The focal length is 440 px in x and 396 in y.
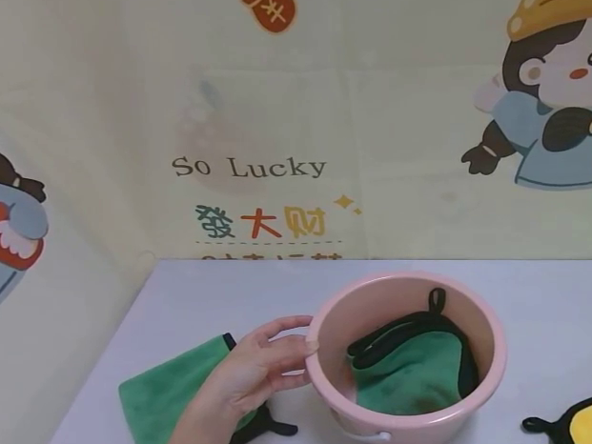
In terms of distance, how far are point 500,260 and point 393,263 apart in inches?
7.03

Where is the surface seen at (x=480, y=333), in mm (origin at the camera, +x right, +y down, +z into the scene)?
(187, 126, 417)

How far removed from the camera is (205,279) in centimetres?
75.8

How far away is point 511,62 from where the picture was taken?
0.471 metres

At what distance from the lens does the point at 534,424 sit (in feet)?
1.428

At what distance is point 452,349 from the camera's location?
45.4 cm

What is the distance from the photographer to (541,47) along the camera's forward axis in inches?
17.88

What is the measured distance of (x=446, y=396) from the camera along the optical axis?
1.348 ft

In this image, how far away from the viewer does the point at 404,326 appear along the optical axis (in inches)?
19.70

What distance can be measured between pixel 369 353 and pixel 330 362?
0.046m

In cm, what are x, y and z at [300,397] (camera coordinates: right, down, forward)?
(0.4, 24.2, 53.8)

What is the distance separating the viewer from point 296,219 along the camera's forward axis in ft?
2.264

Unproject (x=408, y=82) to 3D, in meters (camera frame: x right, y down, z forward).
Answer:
(0.130, -0.178, 0.512)

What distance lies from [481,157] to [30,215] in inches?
21.92

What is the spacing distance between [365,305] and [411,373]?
10.5cm

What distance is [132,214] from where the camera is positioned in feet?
2.340
